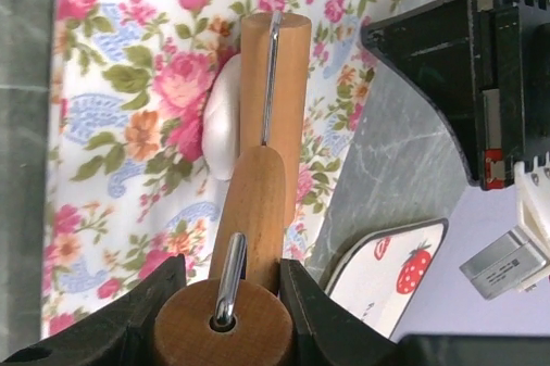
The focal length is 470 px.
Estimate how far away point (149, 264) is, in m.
0.27
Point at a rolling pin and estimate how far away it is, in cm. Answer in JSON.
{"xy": [259, 20], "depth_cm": 20.3}
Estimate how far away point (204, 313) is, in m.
0.10
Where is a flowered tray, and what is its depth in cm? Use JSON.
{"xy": [153, 4], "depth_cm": 19.3}
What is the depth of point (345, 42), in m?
0.29
